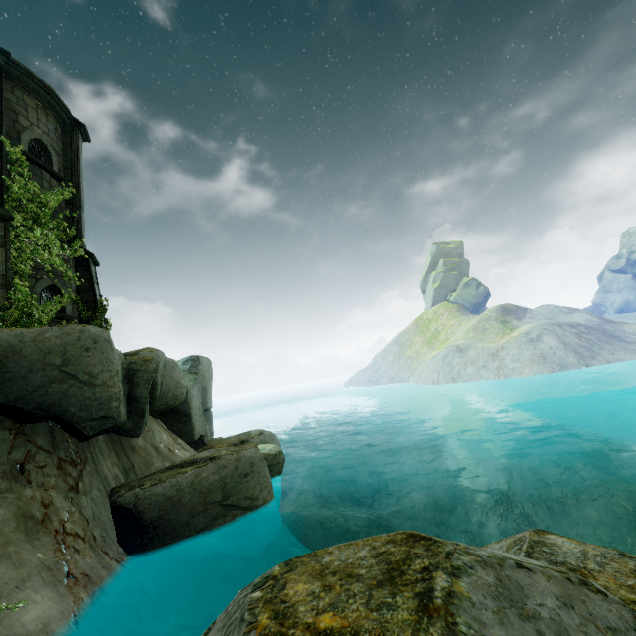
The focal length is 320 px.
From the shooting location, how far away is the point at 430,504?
21.8 metres

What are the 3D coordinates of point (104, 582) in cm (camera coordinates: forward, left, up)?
(602, 403, -501)

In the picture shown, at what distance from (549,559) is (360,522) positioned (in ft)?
59.9

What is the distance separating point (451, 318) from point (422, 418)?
80.9 feet

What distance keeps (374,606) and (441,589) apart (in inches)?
12.8

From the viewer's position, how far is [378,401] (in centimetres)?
4856

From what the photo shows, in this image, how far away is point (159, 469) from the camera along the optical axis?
9.28 m

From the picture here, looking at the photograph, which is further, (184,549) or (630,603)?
(184,549)

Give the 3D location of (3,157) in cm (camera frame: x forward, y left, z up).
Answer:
(948, 938, 479)

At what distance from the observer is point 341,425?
154ft

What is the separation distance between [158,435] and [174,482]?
3.49 m

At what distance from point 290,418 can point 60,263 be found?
50.8m

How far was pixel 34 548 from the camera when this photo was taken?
566 cm

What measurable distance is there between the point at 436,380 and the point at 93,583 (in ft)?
113

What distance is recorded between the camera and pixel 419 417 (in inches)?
1326

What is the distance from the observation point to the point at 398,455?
2862 centimetres

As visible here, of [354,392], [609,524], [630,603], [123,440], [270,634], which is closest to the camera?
[270,634]

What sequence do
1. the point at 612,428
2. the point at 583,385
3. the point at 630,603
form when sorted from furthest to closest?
the point at 583,385
the point at 612,428
the point at 630,603

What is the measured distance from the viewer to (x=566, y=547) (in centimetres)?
357

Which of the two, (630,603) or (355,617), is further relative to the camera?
(630,603)

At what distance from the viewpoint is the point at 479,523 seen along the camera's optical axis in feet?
63.5

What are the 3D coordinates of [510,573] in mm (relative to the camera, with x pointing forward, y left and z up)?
(1723, -1042, -1386)

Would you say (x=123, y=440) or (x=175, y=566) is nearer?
(x=175, y=566)
